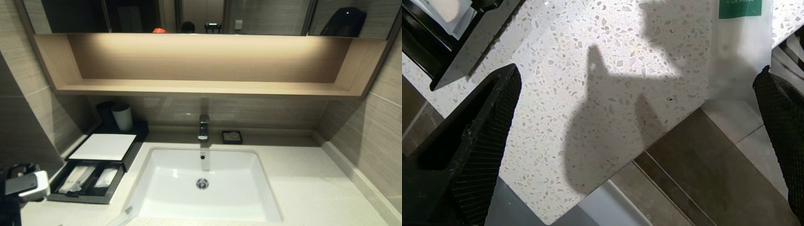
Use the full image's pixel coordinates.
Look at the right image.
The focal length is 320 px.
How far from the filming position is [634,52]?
0.801ft

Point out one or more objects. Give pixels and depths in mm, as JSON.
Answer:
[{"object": "speckled counter", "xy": [601, 36], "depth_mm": 248}]

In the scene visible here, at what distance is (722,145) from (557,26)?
88.5cm

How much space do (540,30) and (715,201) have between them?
2.034ft

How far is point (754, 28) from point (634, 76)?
3.61 inches

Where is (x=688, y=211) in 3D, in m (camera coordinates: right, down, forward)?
(0.162, 0.185, 0.611)

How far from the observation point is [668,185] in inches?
24.37

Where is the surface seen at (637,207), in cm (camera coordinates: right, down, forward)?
(6.5, 17.5, 60.8)

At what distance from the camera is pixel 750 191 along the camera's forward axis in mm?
969

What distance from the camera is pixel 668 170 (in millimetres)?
663

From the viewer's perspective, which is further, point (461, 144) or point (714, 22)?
point (714, 22)

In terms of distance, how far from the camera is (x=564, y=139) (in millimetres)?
291

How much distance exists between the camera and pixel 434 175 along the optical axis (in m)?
0.07

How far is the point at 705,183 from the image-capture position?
2.487 feet

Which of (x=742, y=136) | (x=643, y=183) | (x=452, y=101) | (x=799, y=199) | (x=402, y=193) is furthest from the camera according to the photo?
(x=742, y=136)

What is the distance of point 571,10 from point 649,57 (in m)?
0.07

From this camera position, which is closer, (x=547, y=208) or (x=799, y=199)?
(x=799, y=199)

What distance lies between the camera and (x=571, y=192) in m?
0.31
